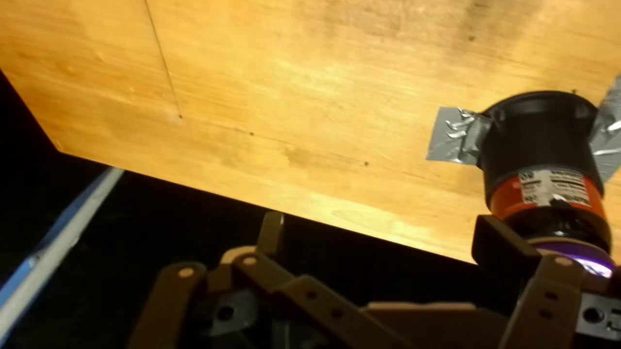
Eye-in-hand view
<question>Need the closer of point x=342, y=56 and the cup seen at x=545, y=191 to the camera.</question>
<answer>The cup seen at x=545, y=191</answer>
<question>How far from the camera would you say point x=241, y=302 is?</question>
<answer>11.2 centimetres</answer>
<question>How far apart are the cup seen at x=545, y=191 and point x=241, y=302 in real space, point to point?</question>
<answer>22.8 centimetres</answer>
